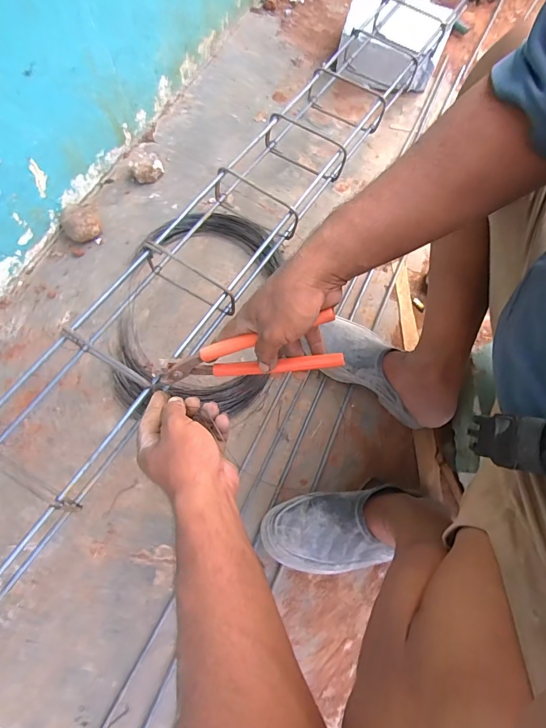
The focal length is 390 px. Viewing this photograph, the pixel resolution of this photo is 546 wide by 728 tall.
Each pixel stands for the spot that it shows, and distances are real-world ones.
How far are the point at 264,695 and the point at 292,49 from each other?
1239mm

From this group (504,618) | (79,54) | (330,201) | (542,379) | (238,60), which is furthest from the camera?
(238,60)

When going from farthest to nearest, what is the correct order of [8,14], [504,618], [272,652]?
[8,14]
[272,652]
[504,618]

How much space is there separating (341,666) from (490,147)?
676 millimetres

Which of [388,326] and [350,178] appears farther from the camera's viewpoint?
[350,178]

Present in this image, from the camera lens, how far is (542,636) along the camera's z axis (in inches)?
7.39

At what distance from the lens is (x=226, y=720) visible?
21.0 cm

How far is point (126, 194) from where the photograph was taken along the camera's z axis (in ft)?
2.667

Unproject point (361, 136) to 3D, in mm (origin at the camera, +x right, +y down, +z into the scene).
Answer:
(175, -449, 760)

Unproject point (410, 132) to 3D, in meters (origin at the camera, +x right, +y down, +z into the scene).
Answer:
(0.321, -0.542, 0.902)

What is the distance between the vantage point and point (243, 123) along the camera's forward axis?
898mm

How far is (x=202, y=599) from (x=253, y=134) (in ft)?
2.987

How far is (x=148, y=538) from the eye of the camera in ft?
2.001

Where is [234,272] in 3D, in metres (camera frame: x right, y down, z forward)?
(-0.077, -0.181, 0.764)

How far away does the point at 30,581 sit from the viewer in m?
0.588

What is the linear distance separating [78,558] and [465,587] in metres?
0.579

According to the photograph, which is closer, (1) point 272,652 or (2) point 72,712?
(1) point 272,652

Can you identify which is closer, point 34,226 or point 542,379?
point 542,379

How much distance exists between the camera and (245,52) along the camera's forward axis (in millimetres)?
954

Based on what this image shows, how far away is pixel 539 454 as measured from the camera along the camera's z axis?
240mm

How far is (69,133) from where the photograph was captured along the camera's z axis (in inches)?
27.41

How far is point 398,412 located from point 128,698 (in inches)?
22.79

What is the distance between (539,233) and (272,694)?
18.79 inches
